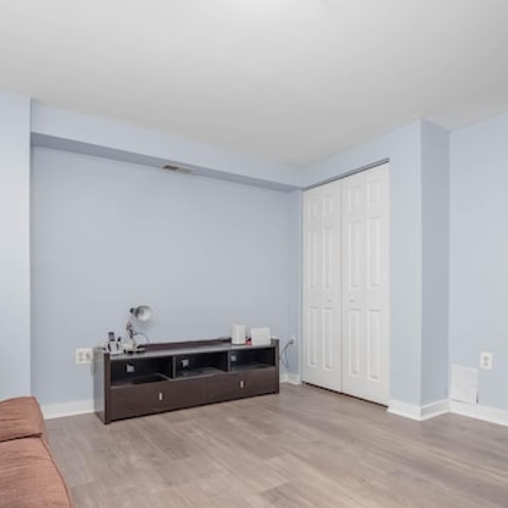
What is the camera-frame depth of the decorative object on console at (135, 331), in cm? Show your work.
Edges: (140, 304), (134, 351)
Actual size parallel to the image plane: about 40.0 cm
Size in the image = sqrt((140 - 134)^2 + (351 - 304)^2) = 47 px
Focal length: about 410 px
Depth = focal length * actual size / size in the image = 410 * 40.0 / 47 = 348.9 cm
